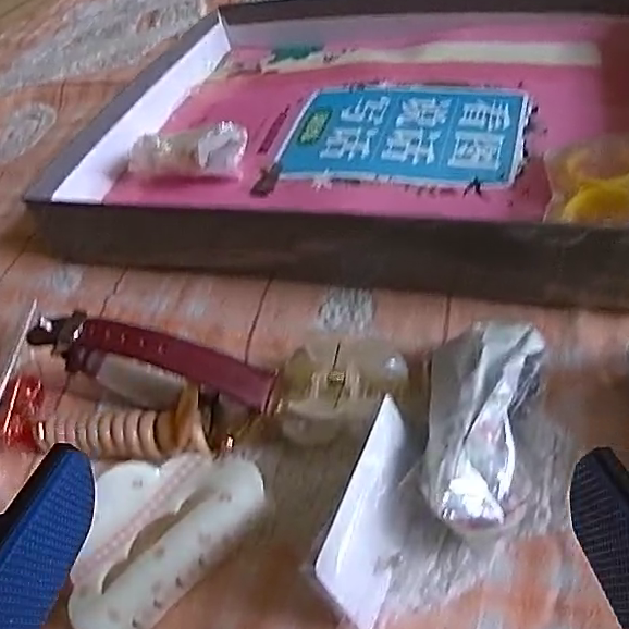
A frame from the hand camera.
Prompt: If the white hair clip is tapped gently on its left side as the camera sees it, so it shifts a bit, are the foil packet at <475, 424> and the white hair clip closer together or further apart afterwards?
Response: closer together

Prompt: To crop this photo so the maroon watch is cut out but the white card at <366, 517> stays in, which side should be trimmed: right or left?
Response: left

Prompt: If the screen darkens row by row starting at the top, which of the maroon watch or the white hair clip goes dark first?
Response: the maroon watch

Prompt: If the arm carries something sideways from the white card at <366, 517> to the white hair clip, which direction does it move across the picture, right or left?
Response: left

Prompt: Which sideways nudge to the foil packet at <475, 424> is the risky one with the maroon watch nearby, right or left from the camera's view?
Response: left

